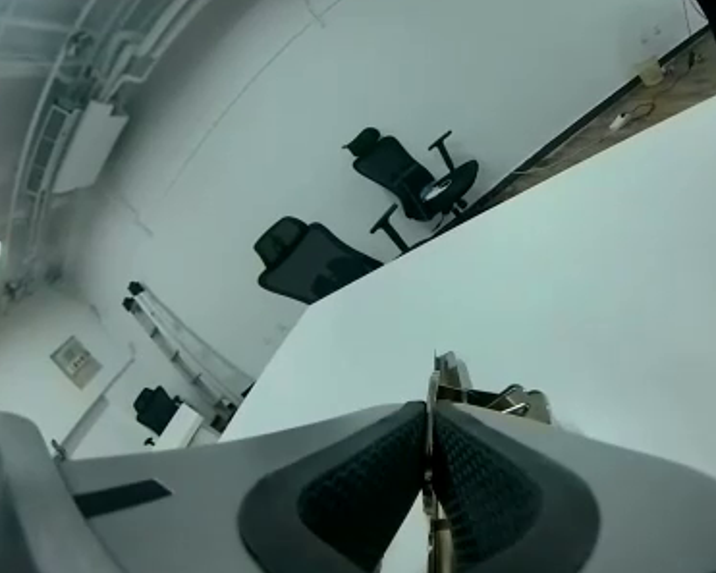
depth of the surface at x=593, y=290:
170 mm.
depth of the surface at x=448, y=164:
2067 mm.
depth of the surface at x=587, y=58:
1559 mm.
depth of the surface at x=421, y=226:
2428 mm.
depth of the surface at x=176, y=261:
2863 mm.
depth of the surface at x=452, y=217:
2224 mm.
